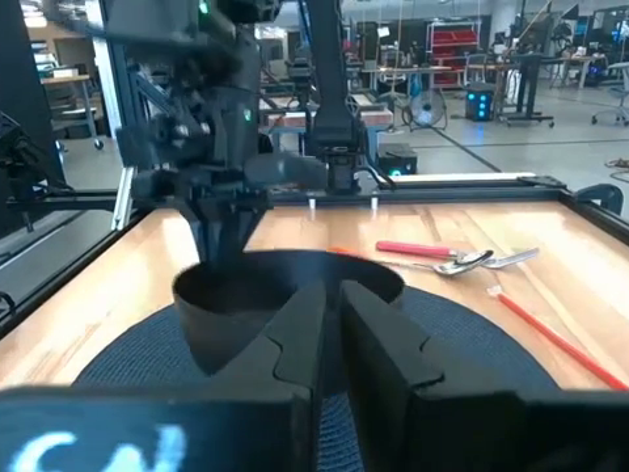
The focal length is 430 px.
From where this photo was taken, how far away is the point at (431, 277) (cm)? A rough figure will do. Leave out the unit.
50
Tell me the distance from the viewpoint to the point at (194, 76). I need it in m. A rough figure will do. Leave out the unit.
0.29
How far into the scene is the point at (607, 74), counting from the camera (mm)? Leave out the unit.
4213
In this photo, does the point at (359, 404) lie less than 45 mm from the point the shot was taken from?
No.
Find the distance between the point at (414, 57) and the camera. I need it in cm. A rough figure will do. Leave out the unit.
418
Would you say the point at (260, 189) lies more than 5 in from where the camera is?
Yes.
